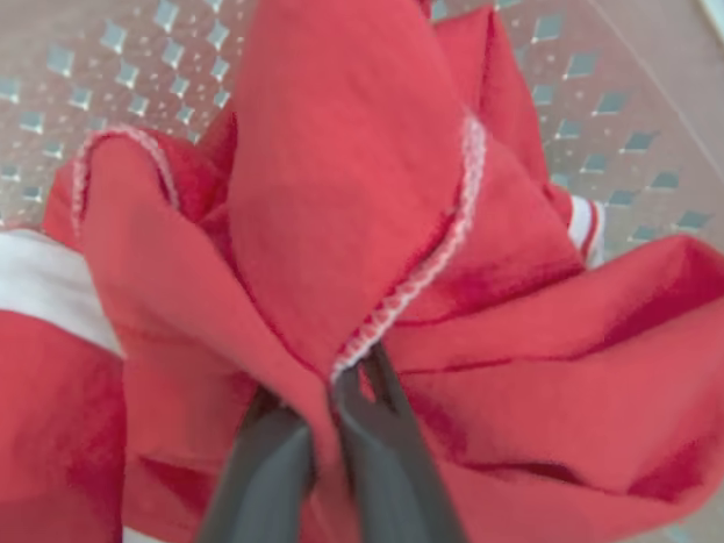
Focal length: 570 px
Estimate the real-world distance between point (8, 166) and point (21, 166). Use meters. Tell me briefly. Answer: Close to 0.003 m.
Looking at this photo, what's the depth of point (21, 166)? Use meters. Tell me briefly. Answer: Estimated at 0.147 m.
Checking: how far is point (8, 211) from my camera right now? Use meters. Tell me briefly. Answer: 0.155 m, roughly.
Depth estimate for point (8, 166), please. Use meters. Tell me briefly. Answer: Looks like 0.145 m.
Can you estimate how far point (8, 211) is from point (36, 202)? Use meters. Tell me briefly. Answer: Approximately 0.008 m.
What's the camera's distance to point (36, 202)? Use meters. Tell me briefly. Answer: 0.159 m, roughly.
